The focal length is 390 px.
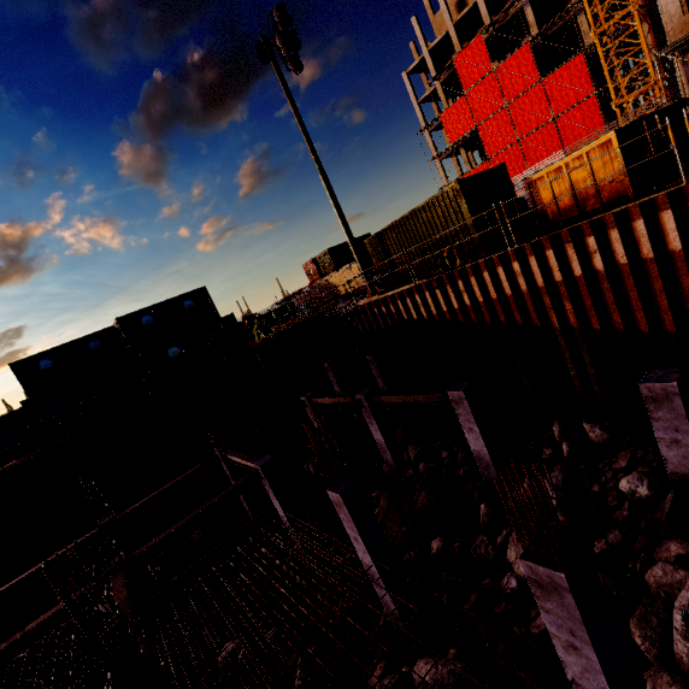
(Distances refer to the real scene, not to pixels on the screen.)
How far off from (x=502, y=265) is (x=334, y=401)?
32.1ft

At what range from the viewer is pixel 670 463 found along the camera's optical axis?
8.00 m

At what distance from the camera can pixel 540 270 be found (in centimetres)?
1084

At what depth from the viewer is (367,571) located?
945 centimetres

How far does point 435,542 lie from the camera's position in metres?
11.4

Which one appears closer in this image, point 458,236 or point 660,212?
point 660,212

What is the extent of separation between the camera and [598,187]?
10225 millimetres

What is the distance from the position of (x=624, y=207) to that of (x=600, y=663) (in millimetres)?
8889

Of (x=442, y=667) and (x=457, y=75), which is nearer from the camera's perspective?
(x=442, y=667)

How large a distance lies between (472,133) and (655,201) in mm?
53571

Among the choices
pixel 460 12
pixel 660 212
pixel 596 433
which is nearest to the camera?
pixel 660 212

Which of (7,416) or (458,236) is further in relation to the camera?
(7,416)

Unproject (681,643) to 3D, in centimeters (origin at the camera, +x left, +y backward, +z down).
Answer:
(-522, -584, 464)

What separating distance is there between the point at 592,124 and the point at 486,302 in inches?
1549

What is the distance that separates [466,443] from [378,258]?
892 cm

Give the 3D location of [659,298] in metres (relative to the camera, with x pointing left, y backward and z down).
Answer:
(-7.34, -9.10, -1.06)

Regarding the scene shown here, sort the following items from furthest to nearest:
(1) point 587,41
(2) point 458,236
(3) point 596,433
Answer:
(1) point 587,41 → (2) point 458,236 → (3) point 596,433

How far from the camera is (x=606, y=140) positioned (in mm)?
9519

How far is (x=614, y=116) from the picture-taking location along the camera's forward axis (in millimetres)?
39500

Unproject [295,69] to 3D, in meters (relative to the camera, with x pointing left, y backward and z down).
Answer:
(2.08, -17.05, -11.81)

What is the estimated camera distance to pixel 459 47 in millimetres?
47425

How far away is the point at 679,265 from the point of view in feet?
28.2

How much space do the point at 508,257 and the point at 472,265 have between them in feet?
3.86
